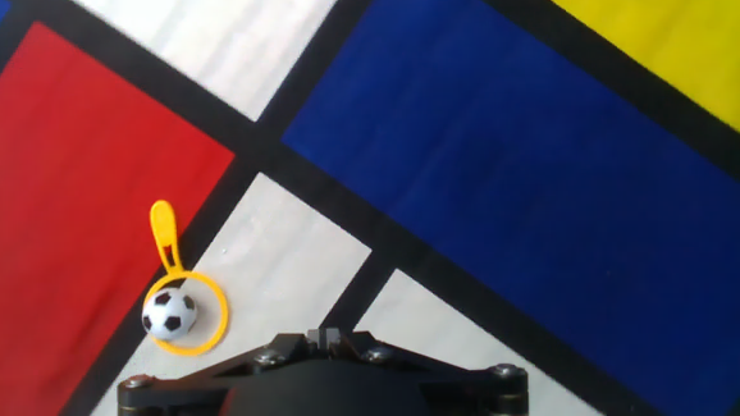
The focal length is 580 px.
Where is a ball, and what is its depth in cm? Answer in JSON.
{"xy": [169, 309], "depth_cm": 38.3}
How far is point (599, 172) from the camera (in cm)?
40.1
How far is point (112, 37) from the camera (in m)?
0.41
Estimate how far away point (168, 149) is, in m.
0.41
